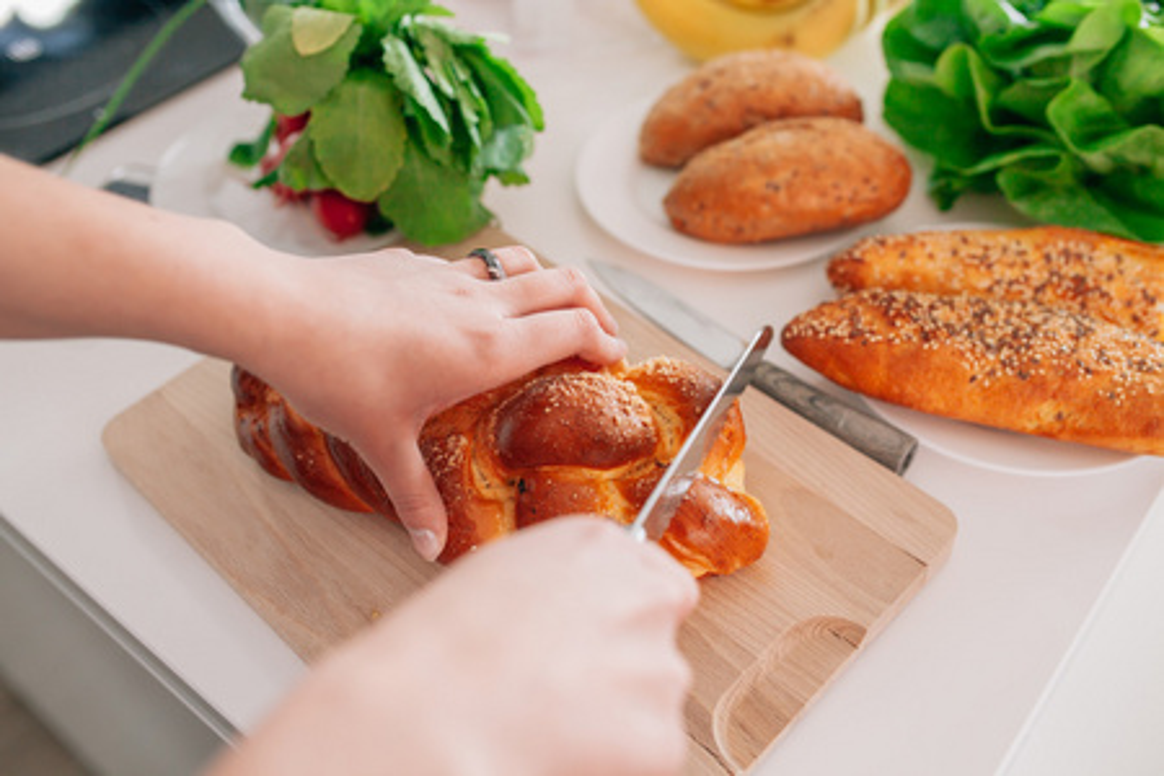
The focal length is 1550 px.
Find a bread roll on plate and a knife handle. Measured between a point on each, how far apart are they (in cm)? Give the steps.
Bread roll on plate: at (787, 182), depth ≈ 92.9 cm
Knife handle: at (839, 417), depth ≈ 84.1 cm
Gap across the image ≈ 14.0 cm
Depth gap = 92.9 − 84.1 = 8.8 cm
Distance = √(gap across the image² + depth gap²) = √(14.0² + 8.8²) = 16.5 cm
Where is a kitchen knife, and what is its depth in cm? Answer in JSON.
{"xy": [766, 373], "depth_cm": 86.8}
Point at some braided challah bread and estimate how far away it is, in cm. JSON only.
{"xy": [539, 456], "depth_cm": 74.2}
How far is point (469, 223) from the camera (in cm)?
95.0
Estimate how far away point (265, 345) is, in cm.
65.7
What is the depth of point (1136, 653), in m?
0.796
